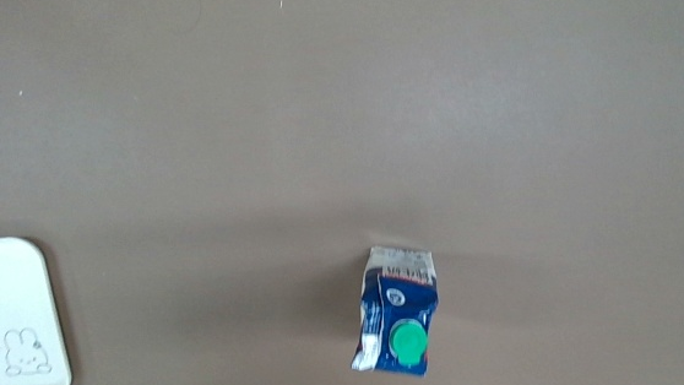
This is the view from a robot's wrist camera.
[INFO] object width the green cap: 31mm.
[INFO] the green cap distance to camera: 400mm.
